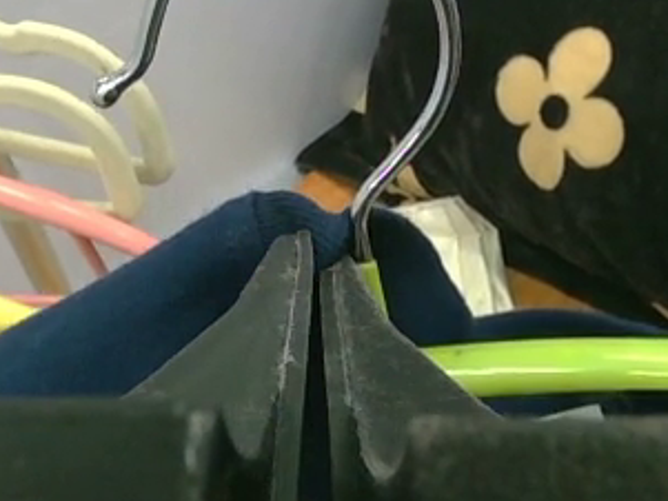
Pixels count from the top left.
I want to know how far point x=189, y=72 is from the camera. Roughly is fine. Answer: approx. 75 cm
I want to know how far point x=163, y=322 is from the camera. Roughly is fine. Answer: approx. 15 cm
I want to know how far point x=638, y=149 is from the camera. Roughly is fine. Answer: approx. 56 cm
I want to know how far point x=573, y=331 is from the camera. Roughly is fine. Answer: approx. 18 cm
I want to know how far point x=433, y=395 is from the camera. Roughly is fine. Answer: approx. 9 cm
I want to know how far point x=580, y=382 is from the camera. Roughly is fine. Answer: approx. 16 cm
